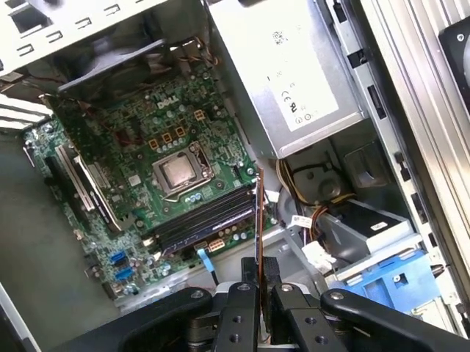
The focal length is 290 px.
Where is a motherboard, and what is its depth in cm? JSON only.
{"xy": [149, 174], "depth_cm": 36.9}
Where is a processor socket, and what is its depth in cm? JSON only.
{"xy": [185, 170], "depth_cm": 36.5}
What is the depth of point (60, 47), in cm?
20.1
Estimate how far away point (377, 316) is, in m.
0.092
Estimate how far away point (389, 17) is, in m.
0.379
